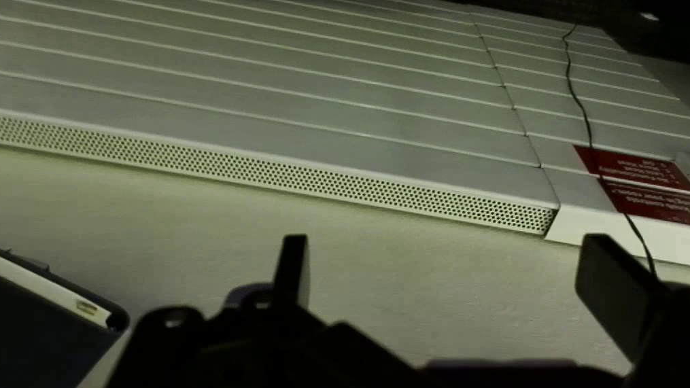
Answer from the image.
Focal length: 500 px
Question: Camera-to-spot at [105, 43] range?
Answer: 24.7 inches.

Question: From where this photo was taken, how far away is the spot at [592, 131]?
Answer: 25.3 inches.

Question: Is the spot at [20, 336] more than 5 inches from where the picture was taken? (yes/no)
Answer: Yes.

Question: Which of these is closer to the viewer: the spot at [98, 114] or the spot at [661, 127]?
Answer: The spot at [98, 114].

Question: What distance separates the spot at [255, 155] from the camera?
Answer: 18.7 inches.

Question: depth from camera for the spot at [317, 103]
Answer: 22.9 inches.

